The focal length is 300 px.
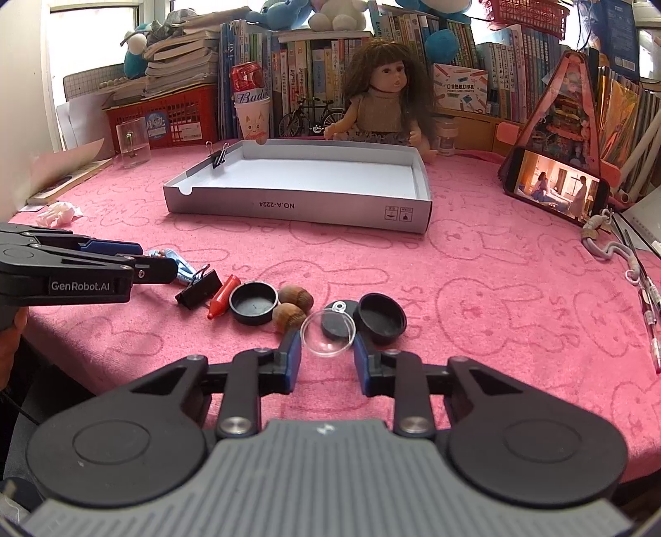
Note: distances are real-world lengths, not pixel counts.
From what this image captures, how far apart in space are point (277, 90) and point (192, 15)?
1.390 ft

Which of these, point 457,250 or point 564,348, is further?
point 457,250

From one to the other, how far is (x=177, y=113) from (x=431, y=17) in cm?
65.1

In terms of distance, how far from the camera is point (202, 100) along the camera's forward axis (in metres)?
0.614

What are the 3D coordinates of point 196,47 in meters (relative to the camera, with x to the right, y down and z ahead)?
(-0.300, -0.496, 0.533)

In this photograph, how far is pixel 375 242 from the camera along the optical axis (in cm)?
28.6

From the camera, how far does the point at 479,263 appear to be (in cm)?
25.7

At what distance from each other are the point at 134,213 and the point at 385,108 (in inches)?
17.95

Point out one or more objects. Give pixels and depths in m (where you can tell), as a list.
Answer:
- clear plastic dome (328, 333)
- black cap (253, 303): 0.214 m
- black binder clip (198, 287): 0.214 m

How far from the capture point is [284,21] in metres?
0.555

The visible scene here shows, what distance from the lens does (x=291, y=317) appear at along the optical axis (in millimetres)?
186

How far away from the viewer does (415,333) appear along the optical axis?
19.4 centimetres

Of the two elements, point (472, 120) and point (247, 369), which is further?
point (472, 120)

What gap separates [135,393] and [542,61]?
2.644ft

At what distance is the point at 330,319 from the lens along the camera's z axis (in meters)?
0.169

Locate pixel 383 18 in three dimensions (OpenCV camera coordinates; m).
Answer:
(0.125, -0.541, 0.514)

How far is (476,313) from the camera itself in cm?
20.6
